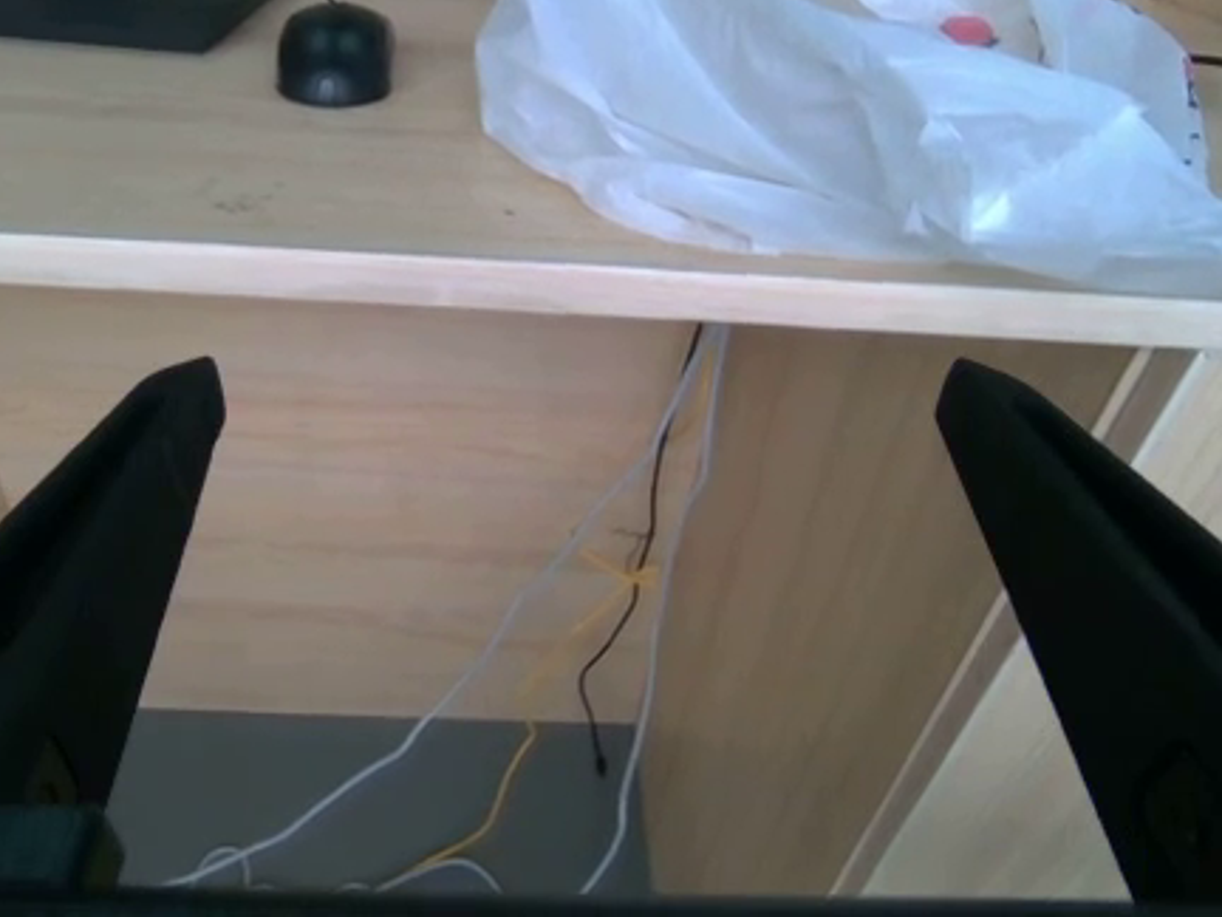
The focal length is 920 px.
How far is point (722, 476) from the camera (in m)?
0.806
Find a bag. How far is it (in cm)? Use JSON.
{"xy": [818, 77], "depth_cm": 26.0}
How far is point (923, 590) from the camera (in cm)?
48.6
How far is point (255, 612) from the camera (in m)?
1.068
